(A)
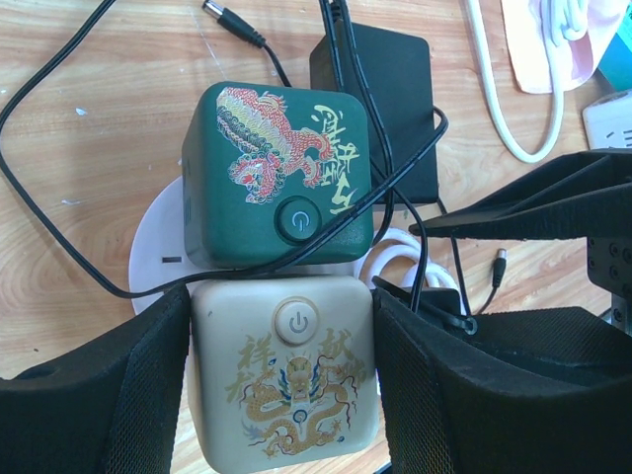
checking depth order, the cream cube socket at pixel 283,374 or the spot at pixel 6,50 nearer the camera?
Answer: The cream cube socket at pixel 283,374
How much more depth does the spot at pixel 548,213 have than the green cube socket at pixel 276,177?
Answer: 2.3 cm
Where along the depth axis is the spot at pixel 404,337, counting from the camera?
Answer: 10.8 cm
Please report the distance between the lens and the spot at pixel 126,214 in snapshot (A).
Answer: 18.8 cm
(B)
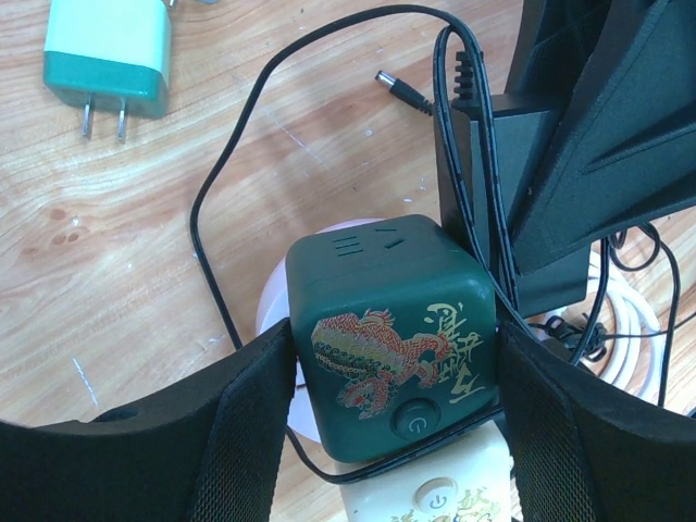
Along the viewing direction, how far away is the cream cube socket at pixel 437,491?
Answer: 13.9 cm
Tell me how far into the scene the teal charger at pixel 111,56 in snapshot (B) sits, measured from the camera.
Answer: 19.7 cm
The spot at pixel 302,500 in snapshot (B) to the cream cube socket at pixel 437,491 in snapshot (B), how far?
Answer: 11.4 cm
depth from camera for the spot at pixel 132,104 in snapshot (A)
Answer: 19.1 cm
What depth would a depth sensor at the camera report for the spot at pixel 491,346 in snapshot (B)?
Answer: 12.7 cm
